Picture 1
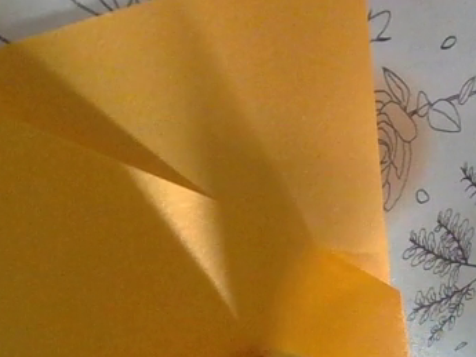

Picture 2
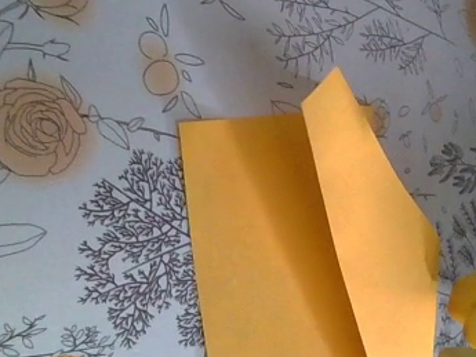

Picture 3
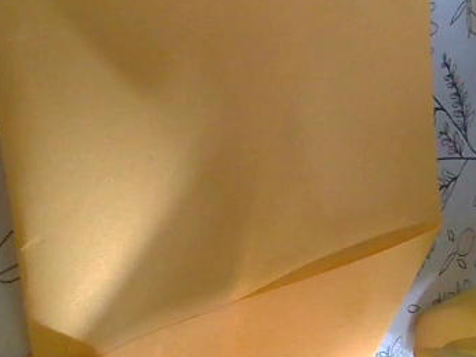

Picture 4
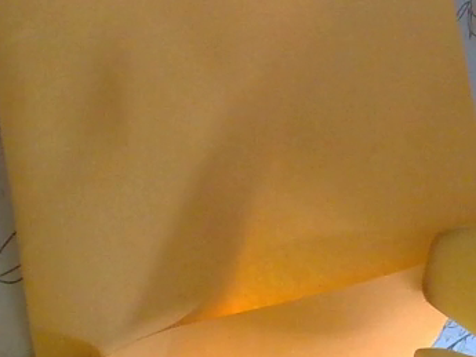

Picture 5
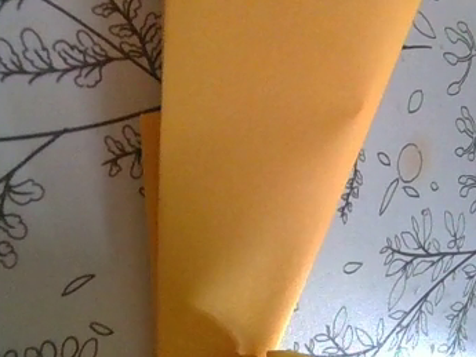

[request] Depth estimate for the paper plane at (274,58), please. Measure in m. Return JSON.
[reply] {"estimate_m": 0.081}
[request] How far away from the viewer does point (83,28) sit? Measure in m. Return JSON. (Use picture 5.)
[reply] {"estimate_m": 0.073}
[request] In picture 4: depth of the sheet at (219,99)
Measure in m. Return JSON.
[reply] {"estimate_m": 0.092}
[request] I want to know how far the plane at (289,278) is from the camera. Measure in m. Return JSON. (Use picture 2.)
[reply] {"estimate_m": 0.195}
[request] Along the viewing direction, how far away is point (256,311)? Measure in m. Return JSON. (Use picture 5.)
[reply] {"estimate_m": 0.090}
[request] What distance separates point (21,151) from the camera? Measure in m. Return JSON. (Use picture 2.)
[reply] {"estimate_m": 0.144}
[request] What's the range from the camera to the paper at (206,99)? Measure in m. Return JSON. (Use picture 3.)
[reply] {"estimate_m": 0.091}
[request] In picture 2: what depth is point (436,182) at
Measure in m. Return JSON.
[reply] {"estimate_m": 0.262}
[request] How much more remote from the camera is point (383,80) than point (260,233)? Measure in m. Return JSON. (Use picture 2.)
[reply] {"estimate_m": 0.048}
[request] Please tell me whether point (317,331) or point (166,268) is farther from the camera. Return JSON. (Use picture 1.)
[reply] {"estimate": "point (317,331)"}
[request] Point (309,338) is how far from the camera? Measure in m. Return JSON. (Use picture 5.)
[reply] {"estimate_m": 0.106}
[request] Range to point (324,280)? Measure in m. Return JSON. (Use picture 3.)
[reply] {"estimate_m": 0.117}
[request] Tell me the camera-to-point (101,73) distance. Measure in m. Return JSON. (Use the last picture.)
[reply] {"estimate_m": 0.075}
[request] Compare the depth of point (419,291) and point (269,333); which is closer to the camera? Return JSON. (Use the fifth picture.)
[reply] {"estimate": "point (269,333)"}
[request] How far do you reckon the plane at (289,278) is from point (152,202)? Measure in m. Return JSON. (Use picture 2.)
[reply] {"estimate_m": 0.060}
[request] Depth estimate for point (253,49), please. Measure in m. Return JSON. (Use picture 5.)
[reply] {"estimate_m": 0.079}
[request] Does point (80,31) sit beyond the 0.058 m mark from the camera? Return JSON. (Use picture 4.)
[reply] {"estimate": true}
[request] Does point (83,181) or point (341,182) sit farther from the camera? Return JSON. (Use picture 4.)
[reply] {"estimate": "point (341,182)"}
